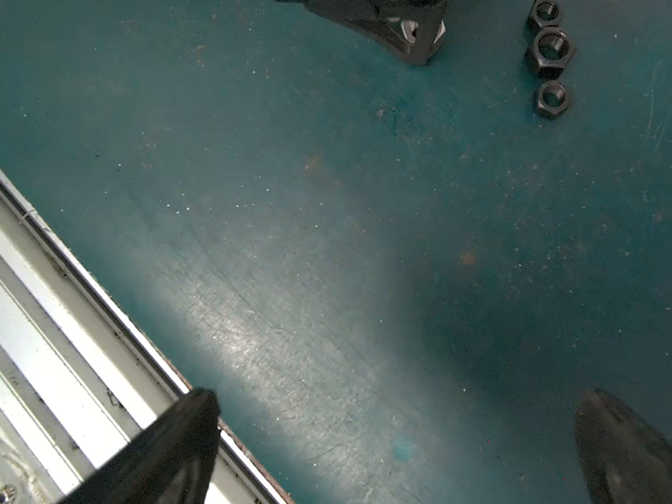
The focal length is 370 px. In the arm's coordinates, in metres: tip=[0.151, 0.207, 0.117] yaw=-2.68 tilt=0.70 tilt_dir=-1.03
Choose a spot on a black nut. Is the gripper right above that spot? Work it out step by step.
Black nut: at (550, 51)
Going straight down, the gripper lands at: (403, 352)
Offset right in the picture ≈ 0.089 m
Offset up in the picture ≈ 0.161 m
Picture right, in the arm's axes = (cos(yaw), sin(yaw)) = (cos(-2.68), sin(-2.68)) = (-0.895, -0.445)
Picture up, in the arm's axes = (-sin(yaw), cos(yaw)) = (0.445, -0.895)
Move = offset right × picture right + offset up × picture up = 0.089 × (-0.895, -0.445) + 0.161 × (0.445, -0.895) = (-0.008, -0.184) m
Goal = tip + move = (0.151, 0.207) + (-0.008, -0.184) = (0.143, 0.023) m
Length of the move = √((-0.008)² + (-0.184)²) = 0.184 m
Lined up (within 0.02 m)? 0.184 ≥ 0.02, so no
